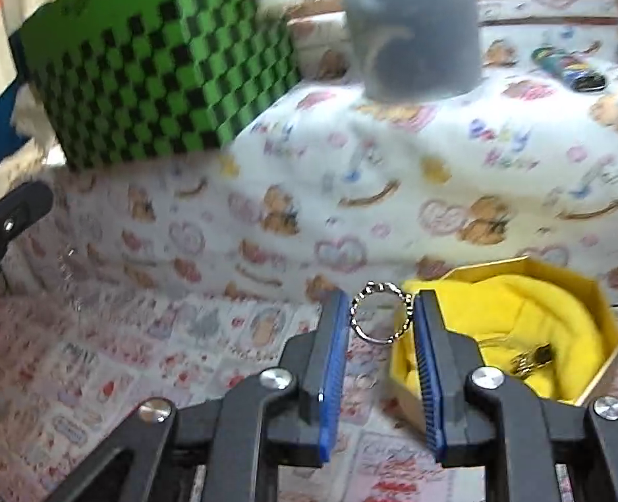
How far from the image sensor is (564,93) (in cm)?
16.9

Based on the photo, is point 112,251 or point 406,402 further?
point 112,251

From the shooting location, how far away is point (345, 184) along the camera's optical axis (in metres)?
0.237

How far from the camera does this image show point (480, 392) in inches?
2.94

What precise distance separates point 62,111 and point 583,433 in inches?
13.51

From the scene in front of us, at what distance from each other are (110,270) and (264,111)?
0.850 feet

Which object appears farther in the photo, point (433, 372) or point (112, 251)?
point (112, 251)

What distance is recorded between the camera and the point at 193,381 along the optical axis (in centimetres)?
27.5

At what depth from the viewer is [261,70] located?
10.12 inches

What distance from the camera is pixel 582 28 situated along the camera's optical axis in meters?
0.207

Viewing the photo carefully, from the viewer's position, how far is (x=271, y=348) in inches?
11.20

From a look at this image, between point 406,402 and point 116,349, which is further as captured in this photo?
point 116,349

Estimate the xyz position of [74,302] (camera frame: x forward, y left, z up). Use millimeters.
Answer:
(403, 268, -65)

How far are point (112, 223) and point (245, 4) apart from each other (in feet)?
0.749

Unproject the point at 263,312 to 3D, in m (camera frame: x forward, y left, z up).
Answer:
(0.316, 0.036, -0.049)

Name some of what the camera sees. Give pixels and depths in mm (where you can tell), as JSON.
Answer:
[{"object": "printed desk cloth", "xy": [119, 385], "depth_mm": 282}, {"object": "silver beaded ring", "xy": [381, 312]}]

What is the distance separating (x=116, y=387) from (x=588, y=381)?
31.4 cm

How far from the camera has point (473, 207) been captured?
216 millimetres
